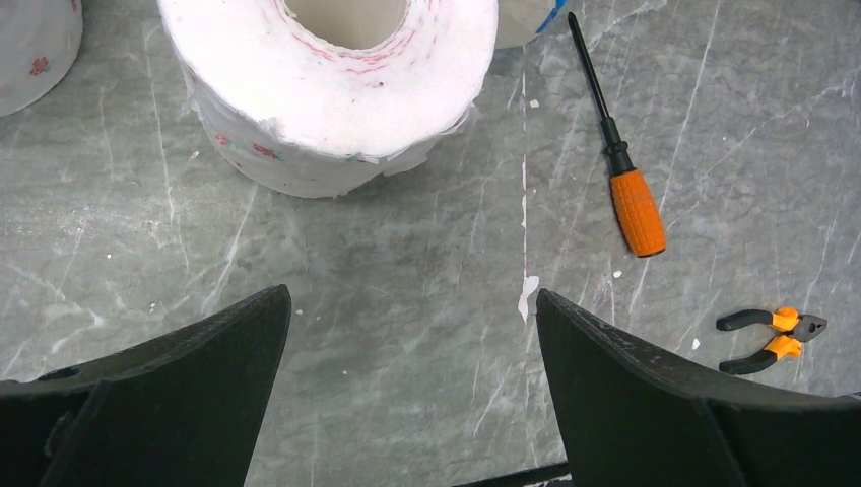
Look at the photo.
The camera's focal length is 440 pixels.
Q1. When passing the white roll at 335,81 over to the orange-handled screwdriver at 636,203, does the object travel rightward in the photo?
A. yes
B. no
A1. A

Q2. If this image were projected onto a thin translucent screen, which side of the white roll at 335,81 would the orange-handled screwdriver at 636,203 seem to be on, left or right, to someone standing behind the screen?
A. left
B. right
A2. A

